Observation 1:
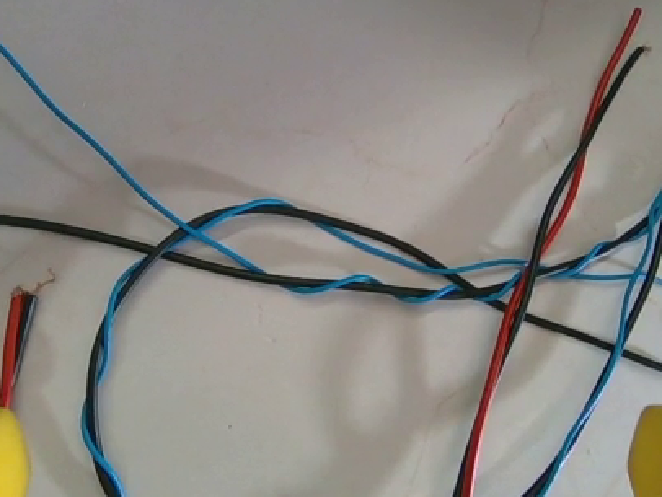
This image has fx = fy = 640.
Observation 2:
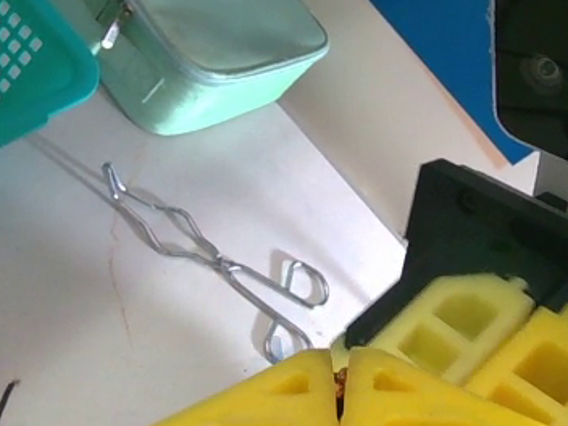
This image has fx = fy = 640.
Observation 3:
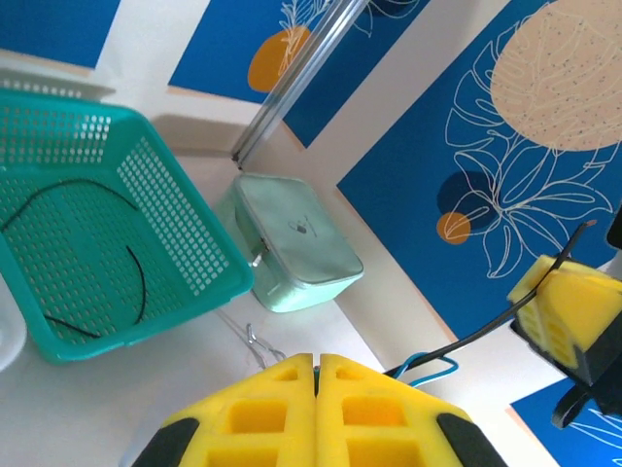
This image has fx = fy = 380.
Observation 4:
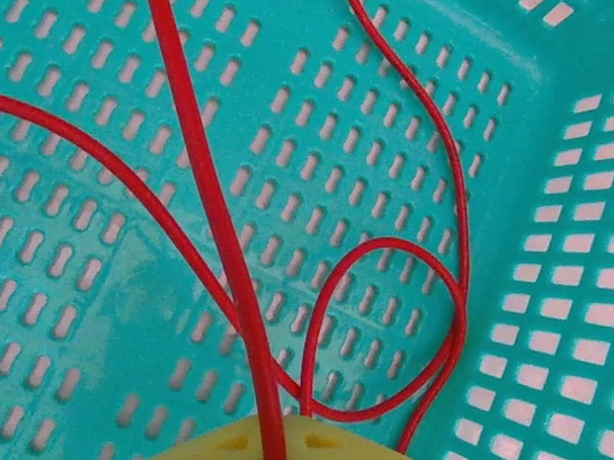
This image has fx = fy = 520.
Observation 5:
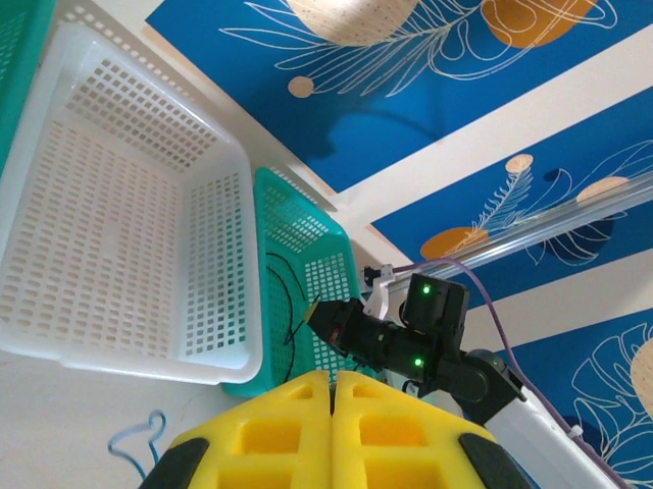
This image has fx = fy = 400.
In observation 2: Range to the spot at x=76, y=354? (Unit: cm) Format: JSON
{"answer_cm": 42.6}
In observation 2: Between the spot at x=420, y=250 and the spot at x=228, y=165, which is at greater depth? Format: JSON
{"answer": "spot at x=228, y=165"}
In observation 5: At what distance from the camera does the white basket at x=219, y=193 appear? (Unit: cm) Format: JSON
{"answer_cm": 55.7}
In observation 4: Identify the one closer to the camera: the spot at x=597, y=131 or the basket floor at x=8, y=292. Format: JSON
{"answer": "basket floor at x=8, y=292"}
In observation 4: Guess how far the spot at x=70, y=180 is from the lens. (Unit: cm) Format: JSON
{"answer_cm": 14.5}
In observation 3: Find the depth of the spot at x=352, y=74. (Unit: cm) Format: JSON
{"answer_cm": 78.1}
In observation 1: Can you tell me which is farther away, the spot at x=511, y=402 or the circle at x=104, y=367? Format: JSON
{"answer": "spot at x=511, y=402"}
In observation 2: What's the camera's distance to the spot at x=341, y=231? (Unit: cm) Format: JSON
{"answer_cm": 64.6}
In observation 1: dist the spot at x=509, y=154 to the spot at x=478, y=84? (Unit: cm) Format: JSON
{"answer_cm": 3.0}
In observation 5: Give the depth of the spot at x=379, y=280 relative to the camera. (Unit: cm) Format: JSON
{"answer_cm": 54.7}
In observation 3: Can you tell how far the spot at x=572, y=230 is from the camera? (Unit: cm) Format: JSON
{"answer_cm": 61.3}
